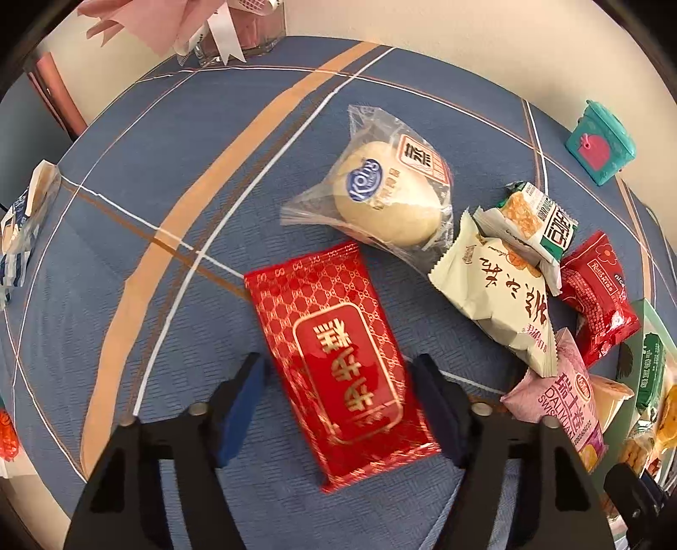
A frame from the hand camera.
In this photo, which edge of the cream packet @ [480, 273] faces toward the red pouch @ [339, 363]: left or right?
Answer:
Left
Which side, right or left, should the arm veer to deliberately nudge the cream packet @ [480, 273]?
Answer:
Right
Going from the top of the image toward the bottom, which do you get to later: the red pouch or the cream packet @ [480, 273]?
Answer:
The red pouch
